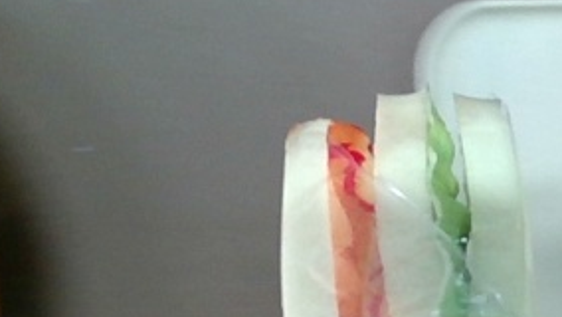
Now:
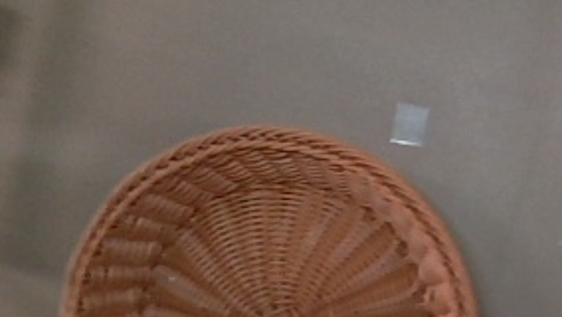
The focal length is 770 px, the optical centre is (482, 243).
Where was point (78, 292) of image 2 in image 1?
out of view
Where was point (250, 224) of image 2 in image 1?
out of view
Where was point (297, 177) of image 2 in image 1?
out of view
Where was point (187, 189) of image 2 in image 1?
out of view
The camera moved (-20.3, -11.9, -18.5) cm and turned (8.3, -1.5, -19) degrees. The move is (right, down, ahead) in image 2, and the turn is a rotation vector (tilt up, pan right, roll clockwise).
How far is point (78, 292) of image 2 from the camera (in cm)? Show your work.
Match in image 1: out of view, so can't triangulate
Depth by eye: about 53.4 cm
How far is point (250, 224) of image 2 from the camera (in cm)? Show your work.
Match in image 1: out of view, so can't triangulate
Depth by eye: about 56.9 cm
